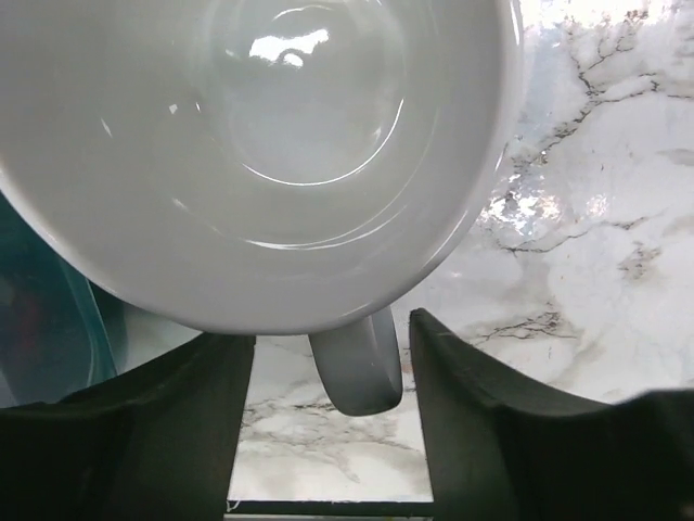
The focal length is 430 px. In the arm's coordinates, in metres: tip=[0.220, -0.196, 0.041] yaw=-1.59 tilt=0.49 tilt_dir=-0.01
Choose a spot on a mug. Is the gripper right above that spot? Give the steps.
Mug: pixel (254, 167)
Where the gripper would land: (331, 319)
Gap right in the picture ~ -0.026 m
Gap up in the picture ~ 0.051 m
Picture right, in the arm's axes = (cos(yaw), sin(yaw)) = (cos(-1.59), sin(-1.59)) = (-0.019, -1.000)
Picture up, in the arm's axes = (-sin(yaw), cos(yaw)) = (1.000, -0.019)
Move = gap right * picture right + gap up * picture up = -0.026 * (-0.019, -1.000) + 0.051 * (1.000, -0.019) = (0.051, 0.025) m
Goal = tip + move = (0.220, -0.196) + (0.051, 0.025) = (0.271, -0.171) m
Distance to move = sqrt(0.051**2 + 0.025**2) = 0.057 m
Lined up (within 0.02 m)? 0.057 >= 0.02, so no
